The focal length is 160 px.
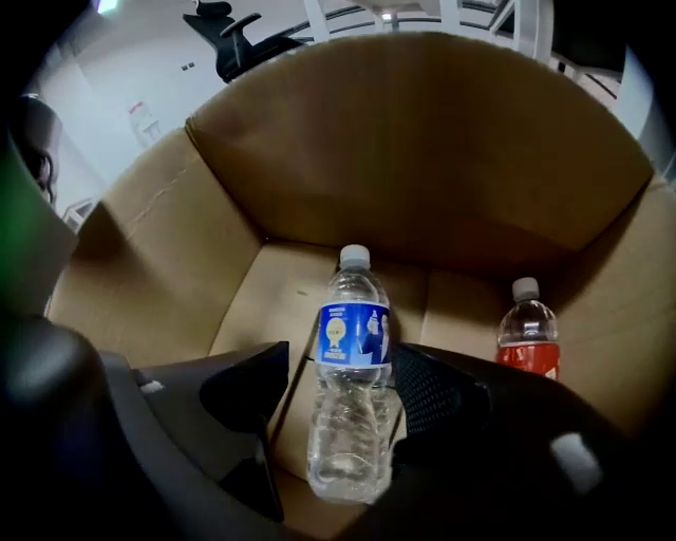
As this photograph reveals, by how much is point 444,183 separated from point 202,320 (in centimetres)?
31.9

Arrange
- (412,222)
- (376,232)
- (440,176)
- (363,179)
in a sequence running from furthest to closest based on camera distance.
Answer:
(376,232)
(412,222)
(363,179)
(440,176)

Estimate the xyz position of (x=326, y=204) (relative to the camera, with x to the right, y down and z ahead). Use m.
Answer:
(-0.014, -0.062, 0.153)

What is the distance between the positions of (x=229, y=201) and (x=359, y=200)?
181 mm

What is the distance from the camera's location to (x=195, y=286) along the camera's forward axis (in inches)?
6.62

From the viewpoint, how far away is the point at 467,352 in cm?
13.1

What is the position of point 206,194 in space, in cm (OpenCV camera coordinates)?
(-16.8, -9.0, 15.4)

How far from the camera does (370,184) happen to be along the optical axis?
117mm

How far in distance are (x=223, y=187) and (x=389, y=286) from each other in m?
0.251

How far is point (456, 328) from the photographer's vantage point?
147 millimetres

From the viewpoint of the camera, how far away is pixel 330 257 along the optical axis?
0.219m

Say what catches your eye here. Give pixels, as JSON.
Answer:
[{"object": "blue-labelled bottle", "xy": [352, 391]}, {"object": "red-labelled bottle", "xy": [526, 339]}]

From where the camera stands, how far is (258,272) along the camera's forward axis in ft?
0.779

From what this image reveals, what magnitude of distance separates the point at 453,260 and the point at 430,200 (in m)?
0.088

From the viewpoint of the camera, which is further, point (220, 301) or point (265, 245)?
point (265, 245)

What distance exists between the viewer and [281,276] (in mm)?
224

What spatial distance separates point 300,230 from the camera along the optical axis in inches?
8.33

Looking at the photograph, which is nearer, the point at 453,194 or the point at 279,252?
the point at 453,194
